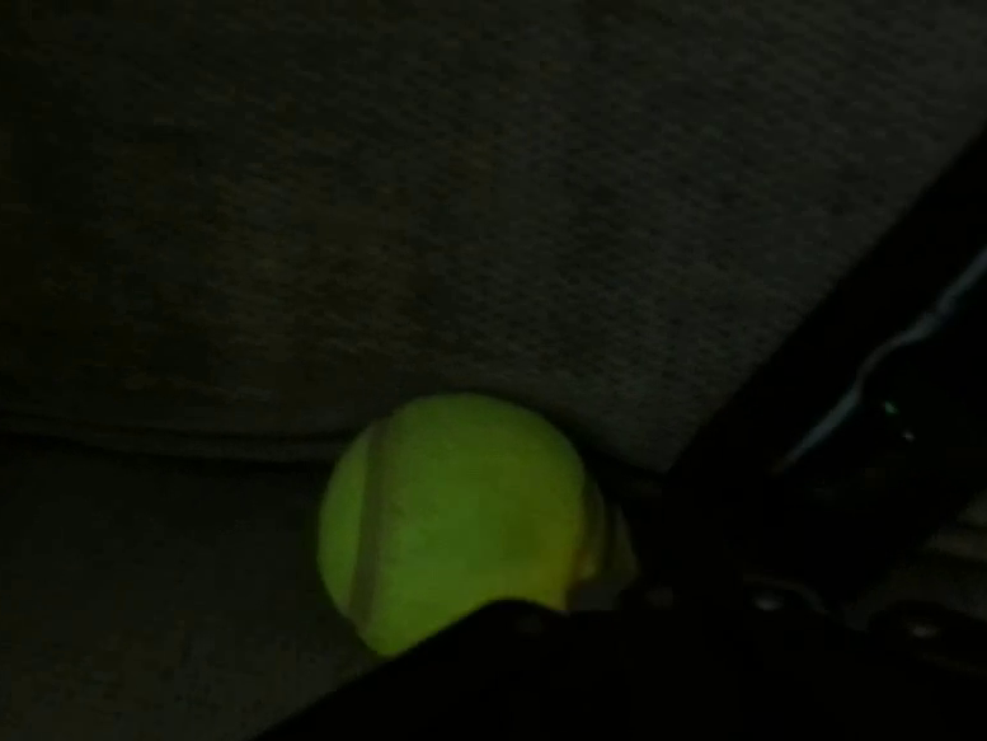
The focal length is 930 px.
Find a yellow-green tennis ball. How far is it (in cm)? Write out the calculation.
Location: (460, 509)
Endpoints: (317, 548), (596, 483)
Size in pixels = √((596 − 317)² + (548 − 483)²) = 286 px
Real size ≈ 5.9 cm
Distance from the camera = focal length × real size / size in pixels = 930 × 5.9 / 286 = 19.2 cm
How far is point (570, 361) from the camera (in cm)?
19.4
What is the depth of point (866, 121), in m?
0.17
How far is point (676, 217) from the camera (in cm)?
17.9
